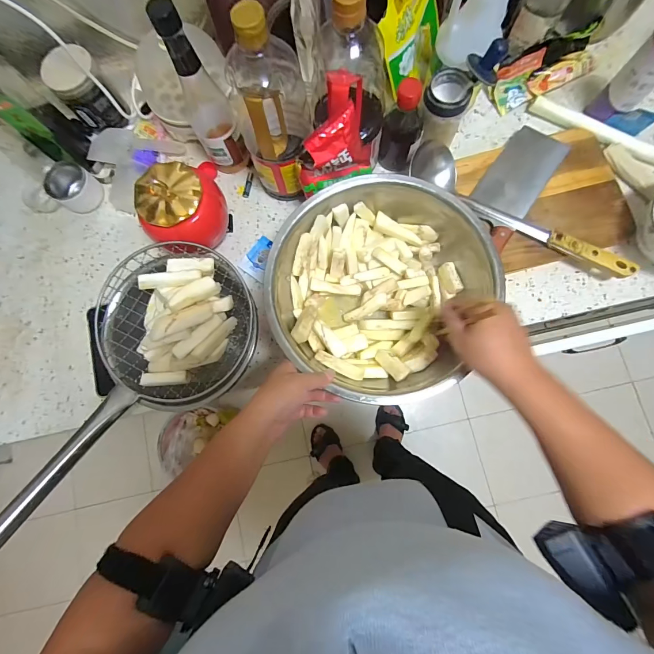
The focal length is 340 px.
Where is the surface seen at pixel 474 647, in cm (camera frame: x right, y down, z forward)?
(6.9, 15.1, 16.1)

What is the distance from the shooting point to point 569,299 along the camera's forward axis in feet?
1.735

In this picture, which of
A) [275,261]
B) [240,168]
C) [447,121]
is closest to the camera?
[275,261]

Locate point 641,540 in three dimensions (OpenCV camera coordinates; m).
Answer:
(0.230, 0.156, 0.251)

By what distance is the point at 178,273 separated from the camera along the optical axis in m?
0.428

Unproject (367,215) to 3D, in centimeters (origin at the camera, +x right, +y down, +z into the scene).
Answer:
(5.9, -16.3, 49.2)

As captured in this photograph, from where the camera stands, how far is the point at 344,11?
33.8cm

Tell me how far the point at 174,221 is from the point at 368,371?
34.3cm

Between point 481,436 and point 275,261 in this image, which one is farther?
point 481,436

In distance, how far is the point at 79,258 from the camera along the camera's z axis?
57.7 centimetres

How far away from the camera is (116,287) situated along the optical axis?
1.528ft

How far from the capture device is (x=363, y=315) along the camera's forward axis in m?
0.512

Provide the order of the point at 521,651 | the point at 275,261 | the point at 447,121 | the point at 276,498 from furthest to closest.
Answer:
the point at 276,498, the point at 447,121, the point at 275,261, the point at 521,651

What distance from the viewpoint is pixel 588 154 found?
1.768 feet

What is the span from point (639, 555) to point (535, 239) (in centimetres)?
41.5

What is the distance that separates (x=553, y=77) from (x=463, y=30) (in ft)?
0.787

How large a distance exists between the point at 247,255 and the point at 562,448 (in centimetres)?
48.3

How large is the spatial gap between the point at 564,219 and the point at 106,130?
2.563ft

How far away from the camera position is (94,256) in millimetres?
580

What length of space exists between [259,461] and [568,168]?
2.048 ft

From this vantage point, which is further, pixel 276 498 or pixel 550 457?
pixel 276 498

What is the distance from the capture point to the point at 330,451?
1.227 m

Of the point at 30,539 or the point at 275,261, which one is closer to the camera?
the point at 275,261
